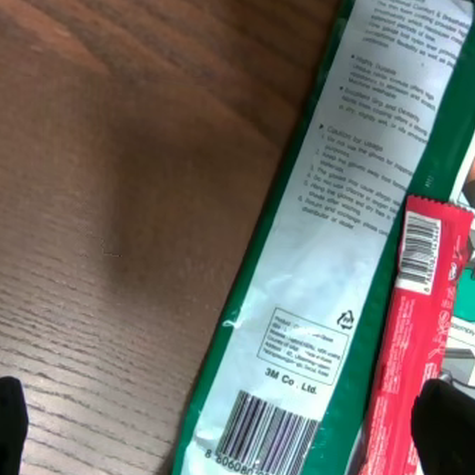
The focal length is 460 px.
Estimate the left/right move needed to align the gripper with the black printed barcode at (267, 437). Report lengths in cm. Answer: 2.2 centimeters to the right
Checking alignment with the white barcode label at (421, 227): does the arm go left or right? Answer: right
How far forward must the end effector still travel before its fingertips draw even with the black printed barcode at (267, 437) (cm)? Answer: roughly 6.5 centimeters
